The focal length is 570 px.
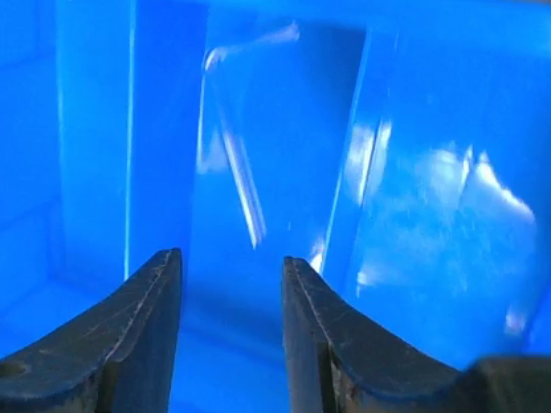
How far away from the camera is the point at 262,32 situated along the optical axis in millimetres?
242

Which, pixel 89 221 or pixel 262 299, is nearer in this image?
pixel 262 299

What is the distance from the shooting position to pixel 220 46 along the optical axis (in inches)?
9.86

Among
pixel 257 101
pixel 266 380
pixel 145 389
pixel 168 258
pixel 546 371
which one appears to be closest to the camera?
pixel 546 371

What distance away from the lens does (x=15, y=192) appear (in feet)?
0.91

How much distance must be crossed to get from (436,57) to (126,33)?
140 millimetres

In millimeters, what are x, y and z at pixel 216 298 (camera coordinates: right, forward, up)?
(-32, 303, -49)

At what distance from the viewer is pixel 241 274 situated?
0.961 feet

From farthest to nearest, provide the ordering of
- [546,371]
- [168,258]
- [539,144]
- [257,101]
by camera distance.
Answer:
[257,101]
[539,144]
[168,258]
[546,371]

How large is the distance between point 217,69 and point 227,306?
0.12 meters

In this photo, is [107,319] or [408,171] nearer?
[107,319]

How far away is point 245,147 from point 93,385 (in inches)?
8.04

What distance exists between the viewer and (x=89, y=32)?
0.884ft

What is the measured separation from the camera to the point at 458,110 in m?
0.23

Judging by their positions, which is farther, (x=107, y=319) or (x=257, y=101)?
(x=257, y=101)

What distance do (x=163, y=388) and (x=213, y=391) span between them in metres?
0.16

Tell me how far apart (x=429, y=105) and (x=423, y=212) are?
0.151 ft

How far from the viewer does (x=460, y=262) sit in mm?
250

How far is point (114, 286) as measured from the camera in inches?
12.72

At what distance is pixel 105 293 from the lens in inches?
12.83

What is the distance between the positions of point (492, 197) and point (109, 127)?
184mm

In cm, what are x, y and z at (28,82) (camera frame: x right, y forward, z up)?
(-11.8, 26.4, 5.9)

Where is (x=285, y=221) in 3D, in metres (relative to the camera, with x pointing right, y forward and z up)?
(0.004, 0.274, -0.007)
